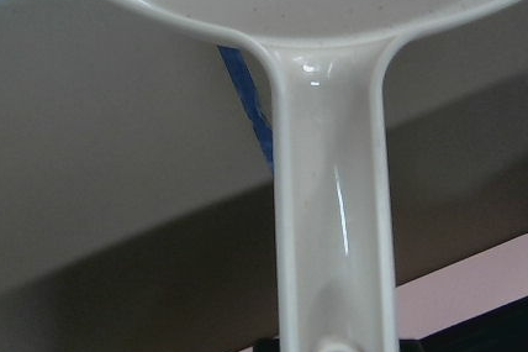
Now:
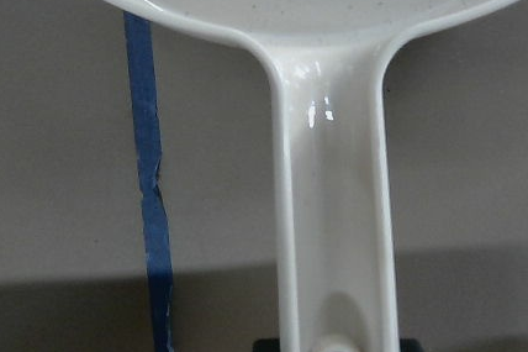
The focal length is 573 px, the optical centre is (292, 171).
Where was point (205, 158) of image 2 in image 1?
hidden
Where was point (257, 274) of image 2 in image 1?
hidden
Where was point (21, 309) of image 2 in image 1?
[190, 235]
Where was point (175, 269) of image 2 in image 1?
hidden
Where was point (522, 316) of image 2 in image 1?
out of view
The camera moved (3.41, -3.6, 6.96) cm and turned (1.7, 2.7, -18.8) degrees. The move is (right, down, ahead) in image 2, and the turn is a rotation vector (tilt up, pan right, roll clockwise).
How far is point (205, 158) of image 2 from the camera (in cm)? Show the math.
Same point in image 1: hidden, so can't triangulate
Depth by eye ≈ 23.7 cm
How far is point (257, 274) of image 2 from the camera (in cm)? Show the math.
Same point in image 1: hidden, so can't triangulate
Depth by eye ≈ 24.1 cm
